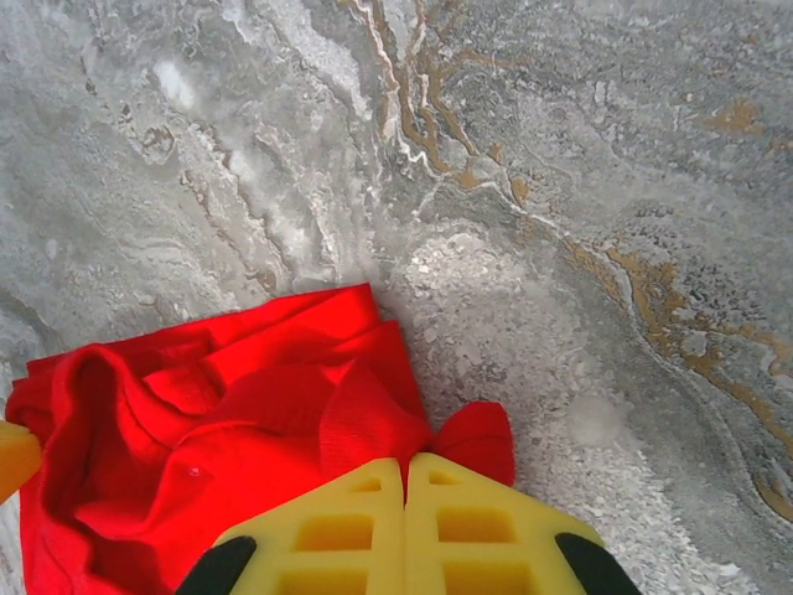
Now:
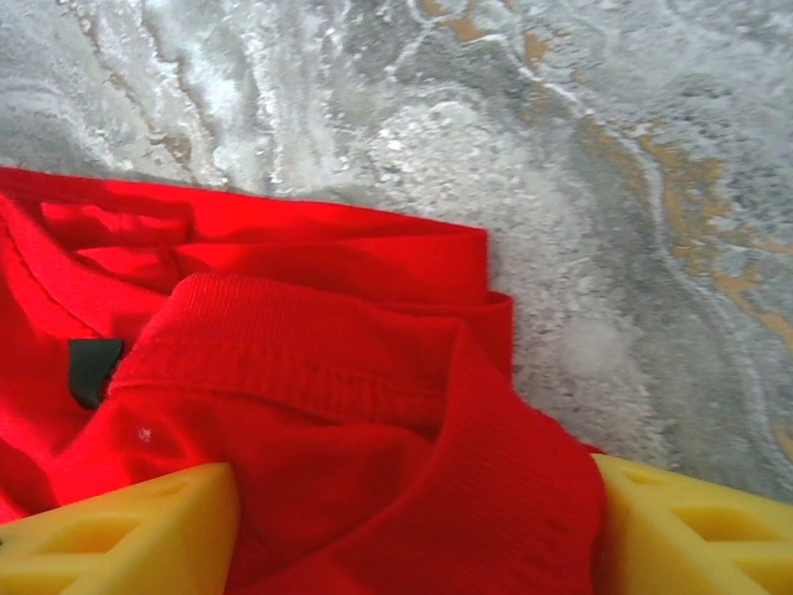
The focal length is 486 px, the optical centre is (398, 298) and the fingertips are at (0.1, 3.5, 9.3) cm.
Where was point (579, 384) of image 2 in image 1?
[588, 452]
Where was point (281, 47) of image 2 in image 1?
[336, 202]
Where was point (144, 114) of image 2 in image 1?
[241, 257]
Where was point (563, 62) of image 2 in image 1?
[542, 198]
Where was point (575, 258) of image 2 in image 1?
[571, 348]
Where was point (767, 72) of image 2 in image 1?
[698, 195]
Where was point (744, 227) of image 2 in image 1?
[701, 315]
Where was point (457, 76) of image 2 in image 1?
[465, 214]
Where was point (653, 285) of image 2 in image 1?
[636, 366]
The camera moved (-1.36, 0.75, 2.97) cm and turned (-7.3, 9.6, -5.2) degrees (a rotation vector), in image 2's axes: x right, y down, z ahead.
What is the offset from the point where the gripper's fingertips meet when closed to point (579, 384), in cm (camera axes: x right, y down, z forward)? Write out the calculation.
In image 1: (588, 452)
Lens distortion: small
With the camera's turn undone = (588, 452) rotated by (7.3, -9.6, 5.2) degrees = (484, 392)
Disparity in x = 484 - 579 = -95 px
Pixels from centre = 484 - 398 = 86 px
Depth = (focal length * move right - pixels from centre * move ahead) / disparity = (486 * (-1.36) - 86 * 2.97) / (-95) = (-660.96 - 255.42) / (-95) = -916.38 / (-95) = 9.6 cm
Right of the camera = (x - centre x) * depth / focal length = (579 - 398) * 9.6 / 486 = 3.6 cm
Down from the camera = (y - centre y) * depth / focal length = (384 - 298) * 9.6 / 486 = 1.7 cm
Offset = (right, down, depth) - fingertips = (3.6, 1.7, 9.6) - (0.1, 3.5, 9.3) = (3.5, -1.8, 0.3) cm
Between the fingers? maybe
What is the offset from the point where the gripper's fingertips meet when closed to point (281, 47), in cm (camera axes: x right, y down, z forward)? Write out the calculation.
In image 1: (336, 202)
Lens distortion: small
With the camera's turn undone = (336, 202) rotated by (7.3, -9.6, 5.2) degrees = (260, 121)
Disparity in y = 121 - 47 = 74 px
Pixels from centre = 121 - 298 = -177 px
Depth = (focal length * move down - pixels from centre * move ahead) / disparity = (486 * 0.75 - (-177) * 2.97) / 74 = (364.5 - (-525.69)) / 74 = 890.19 / 74 = 12.0 cm
Right of the camera = (x - centre x) * depth / focal length = (281 - 398) * 12.0 / 486 = -2.9 cm
Down from the camera = (y - centre y) * depth / focal length = (47 - 298) * 12.0 / 486 = -6.2 cm
Offset = (right, down, depth) - fingertips = (-2.9, -6.2, 12.0) - (0.1, 3.5, 9.3) = (-3.0, -9.7, 2.7) cm
Between the fingers? no
